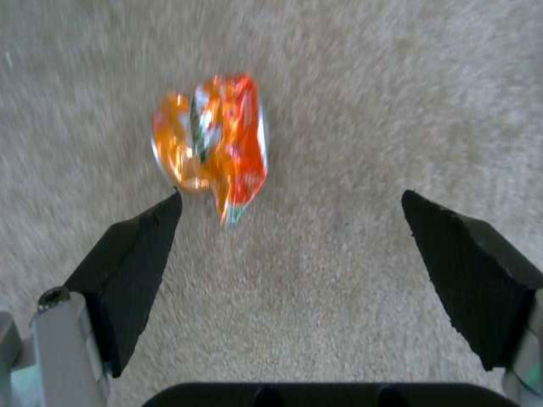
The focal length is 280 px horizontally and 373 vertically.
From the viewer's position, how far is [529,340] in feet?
0.233

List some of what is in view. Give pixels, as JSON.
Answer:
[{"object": "wrapper", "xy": [212, 142]}]

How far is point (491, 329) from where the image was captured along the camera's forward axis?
80 millimetres

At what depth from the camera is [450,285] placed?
0.312 feet
